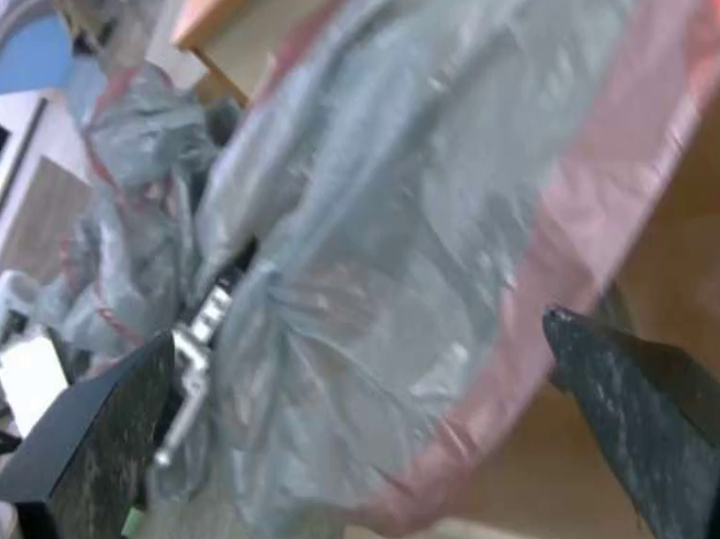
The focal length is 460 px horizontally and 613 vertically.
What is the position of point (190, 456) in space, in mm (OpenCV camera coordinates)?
(-333, 276, 867)

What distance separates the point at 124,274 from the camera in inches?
32.81

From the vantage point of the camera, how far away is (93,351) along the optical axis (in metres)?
0.897

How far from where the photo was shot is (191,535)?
0.868 m

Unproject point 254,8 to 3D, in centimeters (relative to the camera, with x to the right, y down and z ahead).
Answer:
(-10.0, -18.5, 43.1)

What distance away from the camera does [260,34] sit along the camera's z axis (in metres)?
0.458

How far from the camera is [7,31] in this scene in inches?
158.63

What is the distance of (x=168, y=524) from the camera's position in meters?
0.929

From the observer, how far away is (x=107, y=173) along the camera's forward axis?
895mm

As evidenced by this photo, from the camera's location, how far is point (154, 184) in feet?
3.330

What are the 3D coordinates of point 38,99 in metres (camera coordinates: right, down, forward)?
(-3.497, -1.395, 4.751)

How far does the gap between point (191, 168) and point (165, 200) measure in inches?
5.34

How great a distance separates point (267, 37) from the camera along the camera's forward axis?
0.459 m
